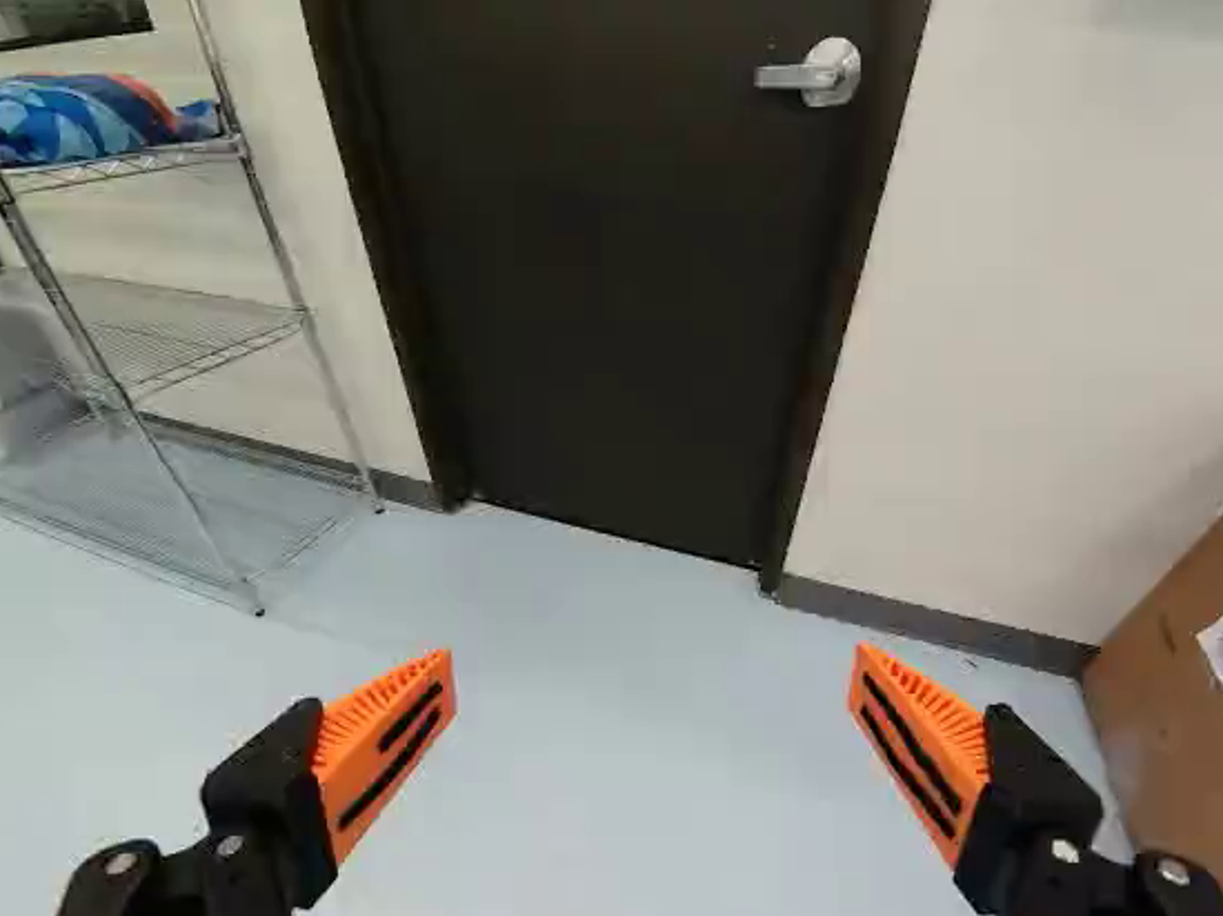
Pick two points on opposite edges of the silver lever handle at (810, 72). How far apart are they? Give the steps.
True size ≈ 14.1 cm
Endpoints: (757, 72), (859, 72)
Apparent size = 859 - 757 = 102 px
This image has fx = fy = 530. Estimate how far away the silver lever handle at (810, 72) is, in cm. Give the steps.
Distance = focal length * true size / apparent size = 530 * 14.1 / 102 = 73.3 cm
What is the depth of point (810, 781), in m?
0.954
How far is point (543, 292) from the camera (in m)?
1.135
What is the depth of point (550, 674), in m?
1.120
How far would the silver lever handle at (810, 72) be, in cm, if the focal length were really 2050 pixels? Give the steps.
Distance = focal length * true size / apparent size = 2050 * 14.1 / 102 = 283.4 cm
